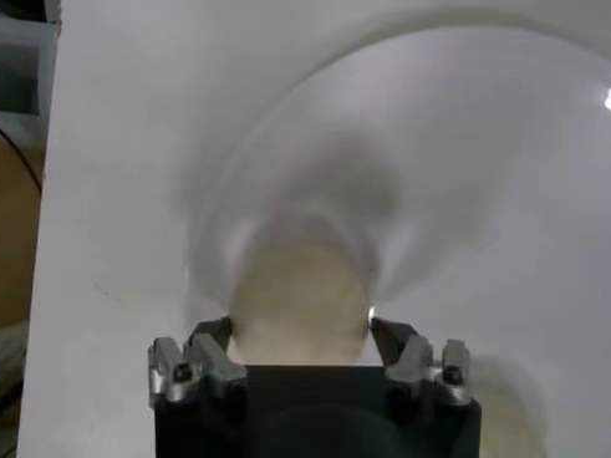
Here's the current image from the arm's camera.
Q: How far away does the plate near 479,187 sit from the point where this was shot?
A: roughly 0.253 m
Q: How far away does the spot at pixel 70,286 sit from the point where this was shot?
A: roughly 0.254 m
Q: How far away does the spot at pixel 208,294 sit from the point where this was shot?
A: roughly 0.243 m
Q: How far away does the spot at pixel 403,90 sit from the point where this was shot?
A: roughly 0.239 m
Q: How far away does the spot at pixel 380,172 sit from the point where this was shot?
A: roughly 0.250 m
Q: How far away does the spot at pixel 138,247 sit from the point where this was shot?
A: roughly 0.254 m
